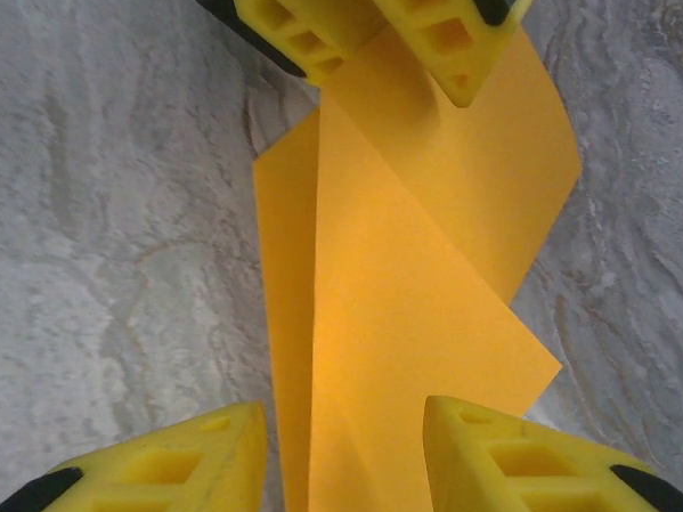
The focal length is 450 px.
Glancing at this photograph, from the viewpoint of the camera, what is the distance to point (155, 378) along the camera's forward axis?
4.57 inches

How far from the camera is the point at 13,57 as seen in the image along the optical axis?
0.435ft

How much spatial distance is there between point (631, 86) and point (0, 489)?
296mm

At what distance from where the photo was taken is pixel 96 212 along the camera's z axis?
0.12 meters

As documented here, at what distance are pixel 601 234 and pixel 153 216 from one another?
17.2cm

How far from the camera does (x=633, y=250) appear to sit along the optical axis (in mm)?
187

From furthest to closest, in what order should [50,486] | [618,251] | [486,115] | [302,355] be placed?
[618,251], [486,115], [302,355], [50,486]

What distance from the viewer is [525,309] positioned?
160 mm

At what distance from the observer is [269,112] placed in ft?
0.51

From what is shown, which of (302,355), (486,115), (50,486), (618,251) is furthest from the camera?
(618,251)

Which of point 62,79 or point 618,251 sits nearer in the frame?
point 62,79

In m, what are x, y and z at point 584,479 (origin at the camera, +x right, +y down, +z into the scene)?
(0.033, 0.031, 0.061)

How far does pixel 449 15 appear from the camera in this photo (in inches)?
3.51

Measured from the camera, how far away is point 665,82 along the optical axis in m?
0.24

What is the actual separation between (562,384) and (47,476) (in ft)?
0.49

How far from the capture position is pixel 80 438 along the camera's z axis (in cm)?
10.7

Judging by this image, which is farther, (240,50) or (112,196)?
(240,50)

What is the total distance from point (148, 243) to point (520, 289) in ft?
0.41

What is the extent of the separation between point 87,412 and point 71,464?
48mm

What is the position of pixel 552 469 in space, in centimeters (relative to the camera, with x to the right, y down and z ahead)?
(3.3, 3.3, 6.9)

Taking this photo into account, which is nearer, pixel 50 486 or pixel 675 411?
pixel 50 486

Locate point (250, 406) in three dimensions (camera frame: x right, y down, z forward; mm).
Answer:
(-18, 29, 87)

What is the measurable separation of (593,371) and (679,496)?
114mm
